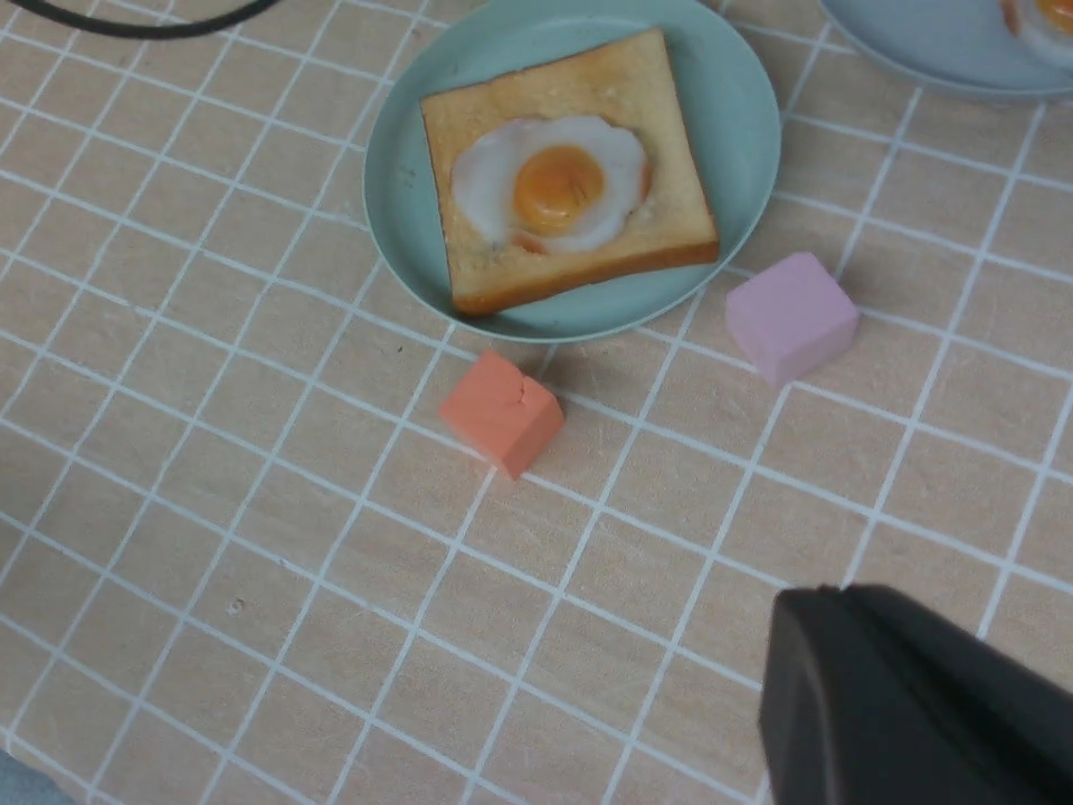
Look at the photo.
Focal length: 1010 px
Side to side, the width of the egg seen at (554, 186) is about 0.086 m.
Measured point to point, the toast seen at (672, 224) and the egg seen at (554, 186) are 0.053 m apart.
